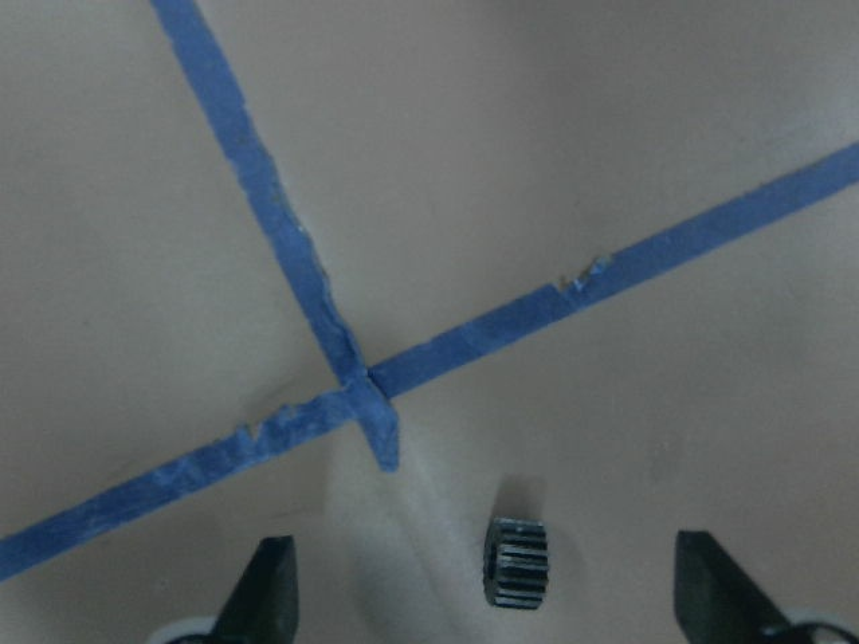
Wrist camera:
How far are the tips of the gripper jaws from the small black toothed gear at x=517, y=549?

0.4 inches

